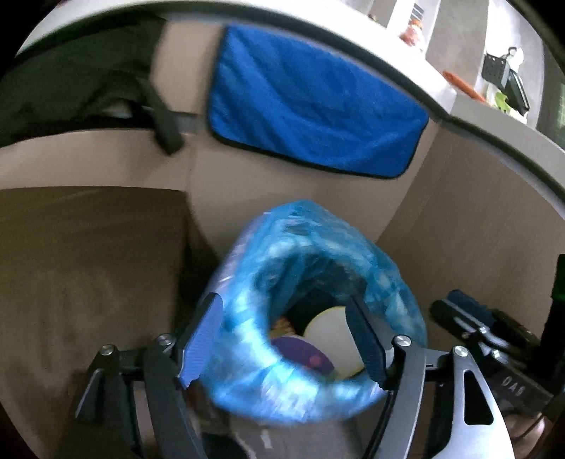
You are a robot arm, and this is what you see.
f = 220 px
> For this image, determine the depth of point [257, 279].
0.239 meters
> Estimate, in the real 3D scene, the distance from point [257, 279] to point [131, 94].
0.272 meters
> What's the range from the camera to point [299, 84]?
0.224 meters
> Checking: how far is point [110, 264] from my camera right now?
0.167 meters
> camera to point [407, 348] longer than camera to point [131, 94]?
nope
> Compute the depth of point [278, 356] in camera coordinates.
0.163 meters
